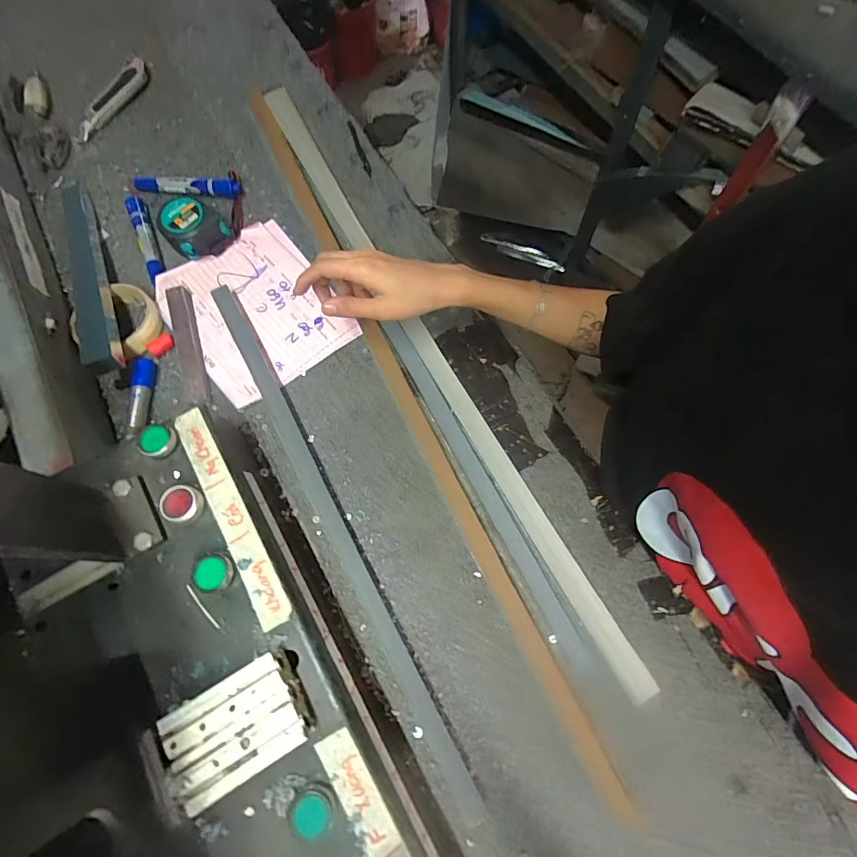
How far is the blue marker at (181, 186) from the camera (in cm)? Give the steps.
Edge pixels: (133, 187), (242, 188)
True span across the view ≈ 13.5 cm
Span in pixels = √((242 - 133)² + (188 - 187)²) = 109 px
Focal length ≈ 440 px
Distance = focal length · true span / span in pixels = 440 · 13.5 / 109 = 54.5 cm
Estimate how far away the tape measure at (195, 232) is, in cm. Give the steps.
Edge pixels: (171, 198), (218, 254)
True span across the view ≈ 8.6 cm
Span in pixels = √((218 - 171)² + (254 - 198)²) = 73 px
Distance = focal length · true span / span in pixels = 440 · 8.6 / 73 = 51.8 cm
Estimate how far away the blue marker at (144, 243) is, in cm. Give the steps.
Edge pixels: (131, 193), (159, 275)
True span across the view ≈ 10.3 cm
Span in pixels = √((159 - 131)² + (275 - 193)²) = 87 px
Distance = focal length · true span / span in pixels = 440 · 10.3 / 87 = 52.1 cm
